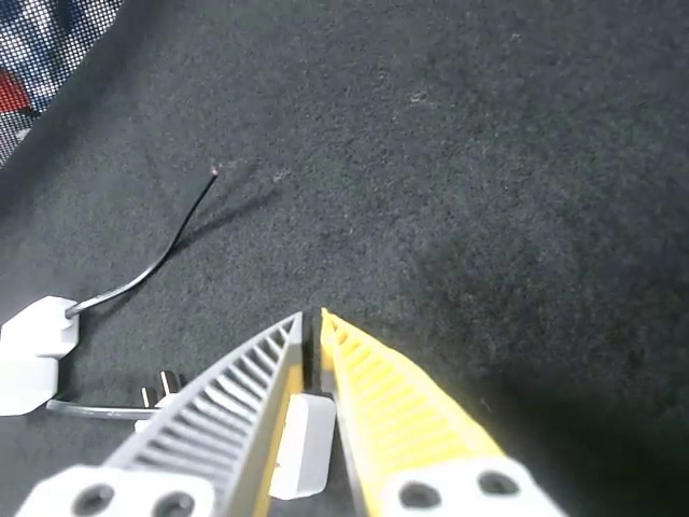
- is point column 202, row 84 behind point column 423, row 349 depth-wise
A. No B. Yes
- B.
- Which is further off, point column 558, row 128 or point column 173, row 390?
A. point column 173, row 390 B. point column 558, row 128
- A.
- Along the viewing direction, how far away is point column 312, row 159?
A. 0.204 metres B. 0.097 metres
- A.
